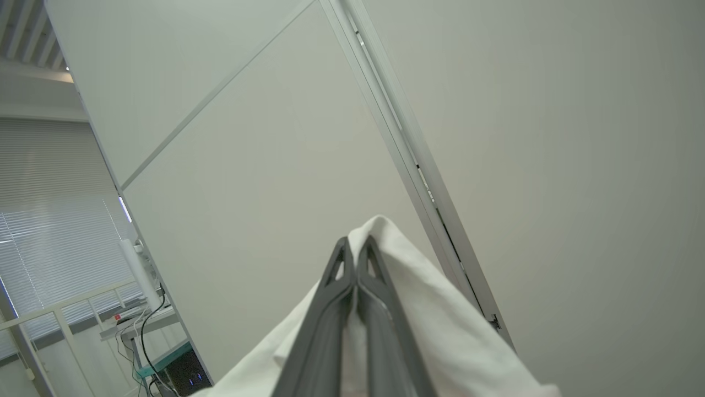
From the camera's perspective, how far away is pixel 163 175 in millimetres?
820

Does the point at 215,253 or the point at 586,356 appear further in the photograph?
the point at 215,253

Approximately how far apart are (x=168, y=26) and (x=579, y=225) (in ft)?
3.290

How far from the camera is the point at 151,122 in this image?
77.2 cm

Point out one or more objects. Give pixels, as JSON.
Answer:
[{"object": "white sleeve", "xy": [429, 309]}]

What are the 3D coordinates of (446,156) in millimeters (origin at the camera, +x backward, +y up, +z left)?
(-522, 122, -182)

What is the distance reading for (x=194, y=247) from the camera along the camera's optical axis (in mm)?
832

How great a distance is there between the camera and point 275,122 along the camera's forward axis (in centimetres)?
63.0

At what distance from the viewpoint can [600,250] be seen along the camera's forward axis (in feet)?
1.443

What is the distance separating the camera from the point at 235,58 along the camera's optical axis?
0.619 metres

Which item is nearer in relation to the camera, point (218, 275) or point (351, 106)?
point (351, 106)

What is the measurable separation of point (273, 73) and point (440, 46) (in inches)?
14.06

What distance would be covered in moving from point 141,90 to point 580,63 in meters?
1.023

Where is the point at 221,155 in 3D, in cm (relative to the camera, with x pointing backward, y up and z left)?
(-71.2, 16.9, 34.2)

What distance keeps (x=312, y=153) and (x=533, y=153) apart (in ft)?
1.407

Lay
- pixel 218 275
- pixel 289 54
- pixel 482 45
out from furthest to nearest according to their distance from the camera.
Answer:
pixel 218 275 → pixel 289 54 → pixel 482 45

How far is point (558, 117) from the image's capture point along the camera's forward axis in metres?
0.432

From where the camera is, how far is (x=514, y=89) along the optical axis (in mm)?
451
